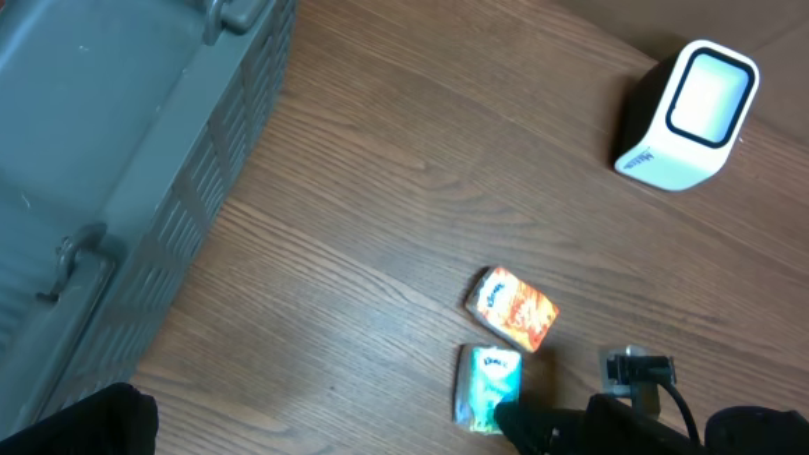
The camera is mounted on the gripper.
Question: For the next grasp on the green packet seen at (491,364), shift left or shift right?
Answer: right

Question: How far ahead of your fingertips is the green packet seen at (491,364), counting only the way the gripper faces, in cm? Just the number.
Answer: 25

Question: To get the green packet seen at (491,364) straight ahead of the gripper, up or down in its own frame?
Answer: down

